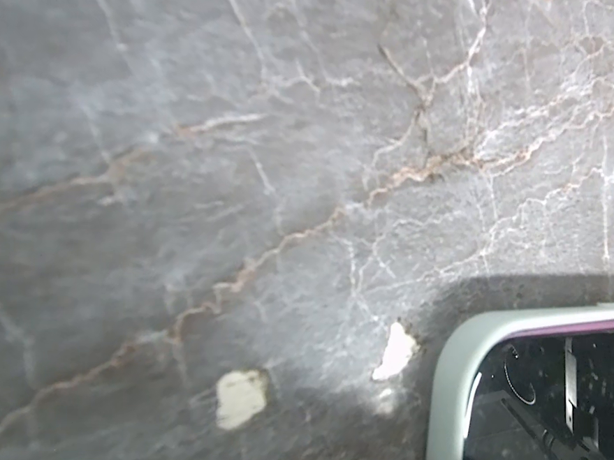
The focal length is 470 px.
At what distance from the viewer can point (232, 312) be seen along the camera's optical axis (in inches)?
3.26

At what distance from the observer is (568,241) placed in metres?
0.11

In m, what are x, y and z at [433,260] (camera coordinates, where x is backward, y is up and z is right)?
(-0.095, -0.006, 0.027)

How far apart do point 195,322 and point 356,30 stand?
0.179 ft

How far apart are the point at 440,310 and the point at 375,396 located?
0.02 meters

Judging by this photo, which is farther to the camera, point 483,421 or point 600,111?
point 600,111

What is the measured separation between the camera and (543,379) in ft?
0.31

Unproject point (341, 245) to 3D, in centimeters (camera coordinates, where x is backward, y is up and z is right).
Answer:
(-8.8, -0.3, 0.7)

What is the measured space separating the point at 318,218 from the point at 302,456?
0.04 metres

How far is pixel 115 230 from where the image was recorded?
0.08 m

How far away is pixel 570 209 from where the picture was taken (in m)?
0.11

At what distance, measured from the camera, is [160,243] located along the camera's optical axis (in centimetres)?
7.9

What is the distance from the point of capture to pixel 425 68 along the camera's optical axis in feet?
0.30

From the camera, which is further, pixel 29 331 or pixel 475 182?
pixel 475 182

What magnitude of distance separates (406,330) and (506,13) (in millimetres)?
70

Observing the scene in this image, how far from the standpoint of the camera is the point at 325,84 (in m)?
0.09

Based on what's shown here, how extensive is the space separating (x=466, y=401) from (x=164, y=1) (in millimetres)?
82

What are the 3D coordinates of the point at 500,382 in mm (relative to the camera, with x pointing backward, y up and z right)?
(-90, -30, 40)

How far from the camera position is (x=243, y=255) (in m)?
0.08

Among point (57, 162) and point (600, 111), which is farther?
point (600, 111)
